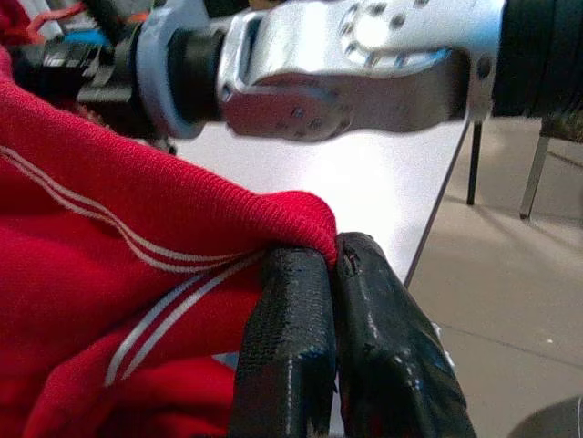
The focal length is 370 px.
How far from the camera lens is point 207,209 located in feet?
0.25

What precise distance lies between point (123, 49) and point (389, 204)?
10.36 inches

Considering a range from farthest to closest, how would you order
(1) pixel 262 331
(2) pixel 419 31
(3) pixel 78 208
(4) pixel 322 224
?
1. (2) pixel 419 31
2. (3) pixel 78 208
3. (4) pixel 322 224
4. (1) pixel 262 331

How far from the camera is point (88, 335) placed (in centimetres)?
10.9

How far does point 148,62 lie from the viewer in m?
0.16

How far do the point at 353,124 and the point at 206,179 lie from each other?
0.380 ft

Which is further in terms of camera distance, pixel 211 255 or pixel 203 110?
pixel 203 110

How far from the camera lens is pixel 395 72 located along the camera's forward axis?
14.2cm

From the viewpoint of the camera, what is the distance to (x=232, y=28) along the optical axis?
0.17m

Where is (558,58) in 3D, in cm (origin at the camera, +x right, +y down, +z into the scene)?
(9.7, -5.9, 13.5)

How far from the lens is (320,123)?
0.17 metres

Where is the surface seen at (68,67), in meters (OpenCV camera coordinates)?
(-0.111, -0.076, 0.183)

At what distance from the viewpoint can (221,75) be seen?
0.17 metres

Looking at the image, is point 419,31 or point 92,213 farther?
point 419,31

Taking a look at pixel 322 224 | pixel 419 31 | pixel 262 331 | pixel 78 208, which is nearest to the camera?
pixel 262 331

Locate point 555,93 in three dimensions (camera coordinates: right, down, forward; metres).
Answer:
(0.102, -0.049, 0.143)

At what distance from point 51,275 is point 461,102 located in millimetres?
169

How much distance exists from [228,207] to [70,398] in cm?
8.3

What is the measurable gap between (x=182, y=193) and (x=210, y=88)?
0.11 m

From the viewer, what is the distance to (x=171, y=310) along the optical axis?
99 millimetres

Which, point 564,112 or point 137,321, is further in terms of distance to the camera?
point 564,112

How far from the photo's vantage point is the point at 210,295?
0.313 feet

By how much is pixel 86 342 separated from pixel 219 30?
147 millimetres
